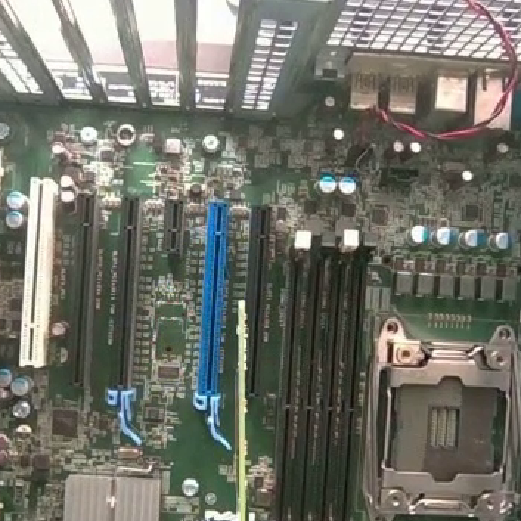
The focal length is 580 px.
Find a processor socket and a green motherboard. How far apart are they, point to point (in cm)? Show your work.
Processor socket: at (442, 455), depth ~ 28.2 cm
Green motherboard: at (334, 208), depth ~ 28.2 cm
Offset across the image ~ 13.1 cm
Depth offset = 28.2 - 28.2 = 0.0 cm
Straight-line distance = sqrt(offset across the image**2 + depth offset**2) = sqrt(13.1**2 + 0.0**2) = 13.1 cm
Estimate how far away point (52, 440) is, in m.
0.28
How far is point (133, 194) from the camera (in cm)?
27.9
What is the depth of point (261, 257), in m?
0.28
